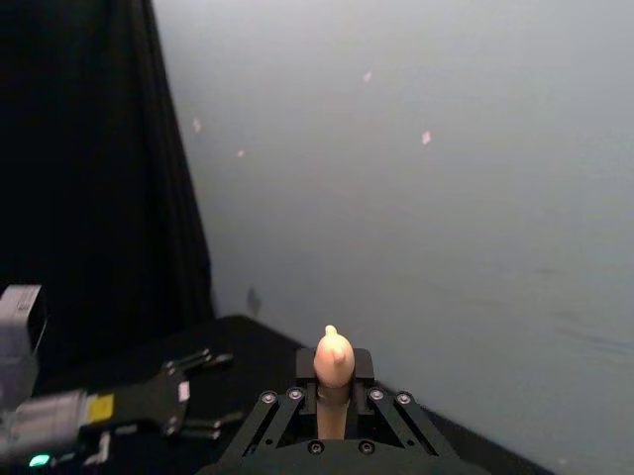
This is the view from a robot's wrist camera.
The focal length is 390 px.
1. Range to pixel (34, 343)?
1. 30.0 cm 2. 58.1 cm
1.
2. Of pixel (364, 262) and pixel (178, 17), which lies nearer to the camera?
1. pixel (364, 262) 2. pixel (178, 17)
1.
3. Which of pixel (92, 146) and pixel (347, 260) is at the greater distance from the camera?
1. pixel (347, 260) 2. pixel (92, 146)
2.
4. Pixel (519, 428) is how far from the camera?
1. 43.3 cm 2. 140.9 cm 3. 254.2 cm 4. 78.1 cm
1.
